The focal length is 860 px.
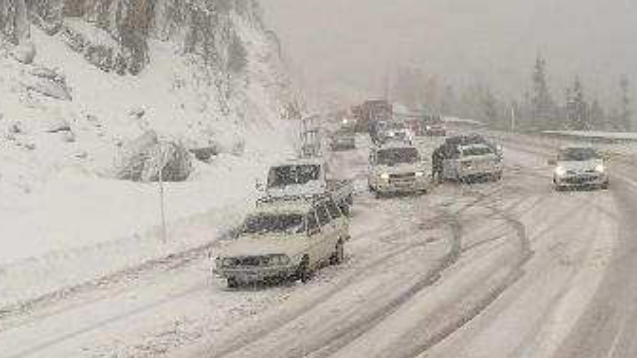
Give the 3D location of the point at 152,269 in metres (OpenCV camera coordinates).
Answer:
(-3.60, 1.99, 19.15)

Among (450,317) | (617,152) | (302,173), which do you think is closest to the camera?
(450,317)

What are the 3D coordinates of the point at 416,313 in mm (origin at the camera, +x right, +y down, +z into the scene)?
(1497, 2062, 13072)

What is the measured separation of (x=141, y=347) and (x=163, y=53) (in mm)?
48557

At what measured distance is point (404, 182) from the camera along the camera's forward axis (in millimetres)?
30318

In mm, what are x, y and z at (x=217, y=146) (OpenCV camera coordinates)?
(-4752, -1519, 41143)

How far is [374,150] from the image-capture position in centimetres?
3263

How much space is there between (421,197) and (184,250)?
10.9 meters

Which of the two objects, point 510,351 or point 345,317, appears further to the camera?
point 345,317

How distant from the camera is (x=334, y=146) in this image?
56.0 meters

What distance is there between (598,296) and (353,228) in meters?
11.2

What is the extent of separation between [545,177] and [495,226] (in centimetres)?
1372

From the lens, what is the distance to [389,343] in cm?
1143

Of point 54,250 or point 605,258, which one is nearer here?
point 605,258

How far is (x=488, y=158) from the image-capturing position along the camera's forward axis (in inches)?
1321

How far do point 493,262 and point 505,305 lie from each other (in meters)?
3.86

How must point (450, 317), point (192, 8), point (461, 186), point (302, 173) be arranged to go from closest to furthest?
point (450, 317)
point (302, 173)
point (461, 186)
point (192, 8)

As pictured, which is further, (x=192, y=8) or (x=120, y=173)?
(x=192, y=8)

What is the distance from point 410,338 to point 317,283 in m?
4.88

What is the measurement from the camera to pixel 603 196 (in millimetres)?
26812

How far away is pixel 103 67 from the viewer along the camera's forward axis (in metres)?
48.1

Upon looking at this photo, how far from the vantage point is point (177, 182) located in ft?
102

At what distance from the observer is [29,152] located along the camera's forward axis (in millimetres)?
29102
